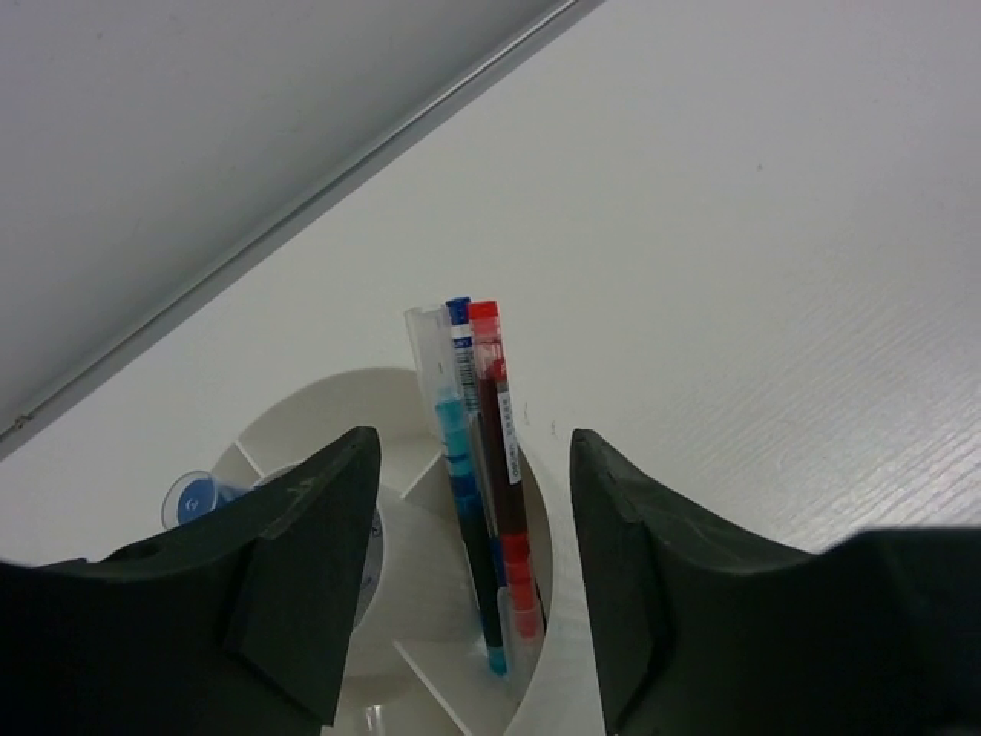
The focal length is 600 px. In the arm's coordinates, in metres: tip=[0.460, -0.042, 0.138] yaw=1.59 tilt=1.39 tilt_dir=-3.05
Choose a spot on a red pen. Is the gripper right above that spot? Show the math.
Red pen: pixel (501, 453)
Going straight down, the gripper lands at: (526, 493)
Error right in the picture ≈ -0.005 m
Error up in the picture ≈ 0.011 m
Picture right, in the arm's axes = (cos(yaw), sin(yaw)) = (cos(1.59), sin(1.59)) = (-0.019, 1.000)
Picture up, in the arm's axes = (-sin(yaw), cos(yaw)) = (-1.000, -0.019)
Move = error right × picture right + error up × picture up = -0.005 × (-0.019, 1.000) + 0.011 × (-1.000, -0.019) = (-0.011, -0.005) m
Goal = tip + move = (0.460, -0.042) + (-0.011, -0.005) = (0.449, -0.047) m
Distance to move = √((-0.011)² + (-0.005)²) = 0.012 m
Lined up (within 0.02 m)? 0.012 < 0.02, so yes
